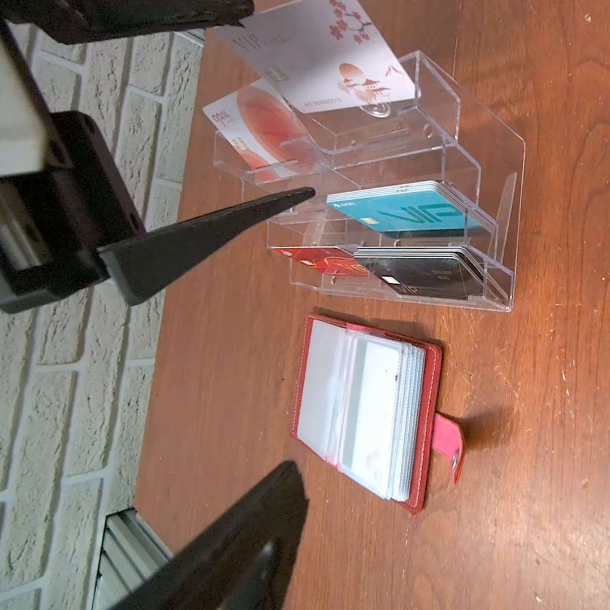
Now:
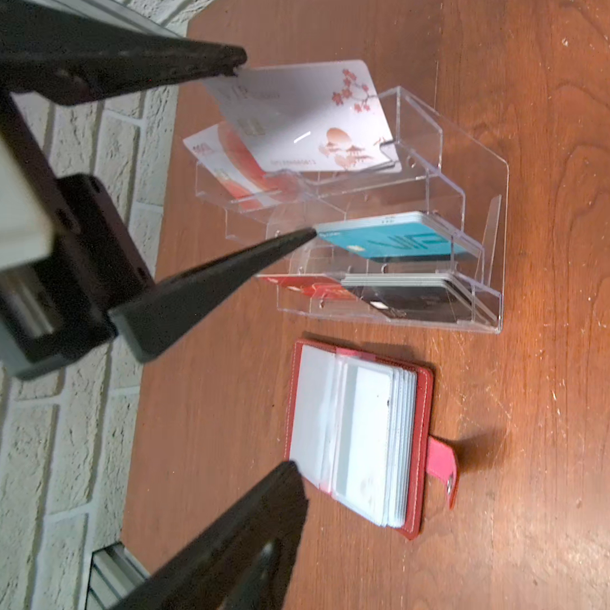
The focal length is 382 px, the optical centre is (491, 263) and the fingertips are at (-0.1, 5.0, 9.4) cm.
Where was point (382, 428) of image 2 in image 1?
[389, 402]
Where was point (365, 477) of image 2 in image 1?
[371, 451]
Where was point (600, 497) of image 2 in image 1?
[606, 478]
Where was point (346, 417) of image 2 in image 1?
[354, 391]
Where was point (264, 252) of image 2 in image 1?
[262, 204]
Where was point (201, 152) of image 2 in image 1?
[220, 121]
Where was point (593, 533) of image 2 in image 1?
[599, 514]
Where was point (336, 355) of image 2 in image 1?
[346, 330]
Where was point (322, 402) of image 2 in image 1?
[331, 375]
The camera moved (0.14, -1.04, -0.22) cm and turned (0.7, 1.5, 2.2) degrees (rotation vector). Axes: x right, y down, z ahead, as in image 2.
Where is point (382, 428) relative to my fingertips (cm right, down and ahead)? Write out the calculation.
In image 1: (389, 402)
Lens distortion: small, but non-square pixels can throw off triangulation
Depth ~ 25.9 cm
Right of the camera ~ -7.4 cm
Down from the camera ~ 10.5 cm
Offset = (right, down, depth) - fingertips = (-7.4, 10.5, 25.9) - (-0.1, 5.0, 9.4) = (-7.3, 5.5, 16.5) cm
Between the fingers? no
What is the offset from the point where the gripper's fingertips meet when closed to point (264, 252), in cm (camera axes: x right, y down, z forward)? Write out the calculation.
In image 1: (262, 204)
Lens distortion: small, but non-square pixels can throw off triangulation
Depth ~ 16.7 cm
Right of the camera = (x - centre x) * depth / focal length = (264 - 491) * 16.7 / 382 = -9.9 cm
Down from the camera = (y - centre y) * depth / focal length = (252 - 263) * 16.7 / 382 = -0.5 cm
Offset = (right, down, depth) - fingertips = (-9.9, -0.5, 16.7) - (-0.1, 5.0, 9.4) = (-9.8, -5.5, 7.3) cm
Between the fingers? no
